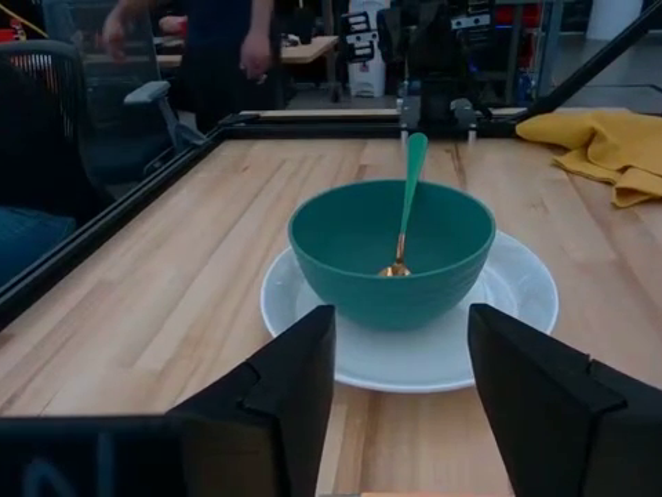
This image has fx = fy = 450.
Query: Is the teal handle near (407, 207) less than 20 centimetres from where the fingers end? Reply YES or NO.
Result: NO
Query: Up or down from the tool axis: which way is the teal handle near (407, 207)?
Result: down
